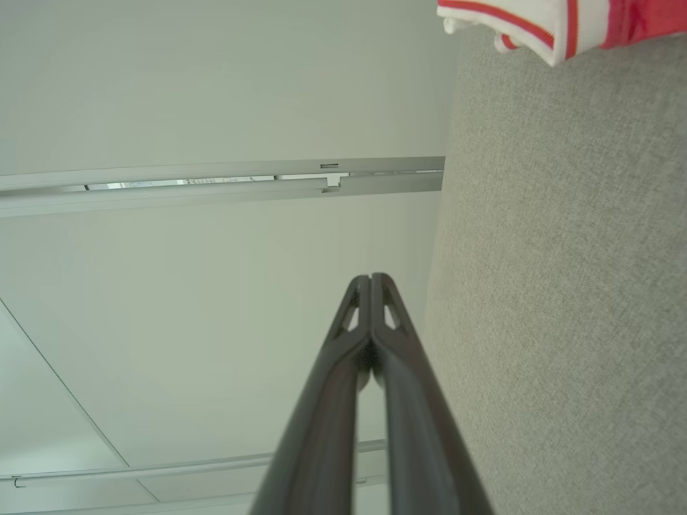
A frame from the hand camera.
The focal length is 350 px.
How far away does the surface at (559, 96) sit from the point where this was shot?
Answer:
18.1 centimetres.
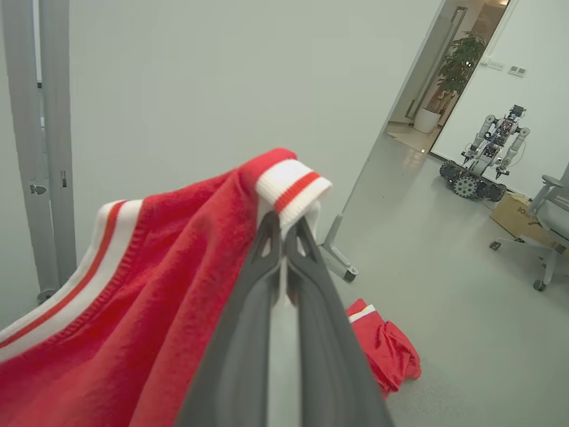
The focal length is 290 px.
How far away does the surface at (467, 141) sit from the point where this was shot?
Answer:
300.5 centimetres.
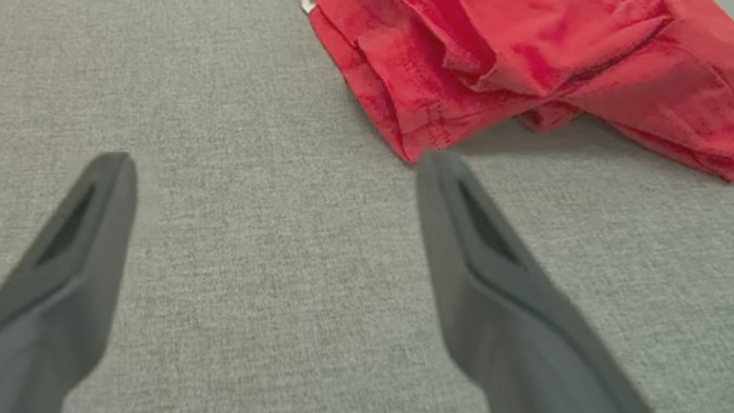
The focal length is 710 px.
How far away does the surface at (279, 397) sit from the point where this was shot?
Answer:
21.3 centimetres.
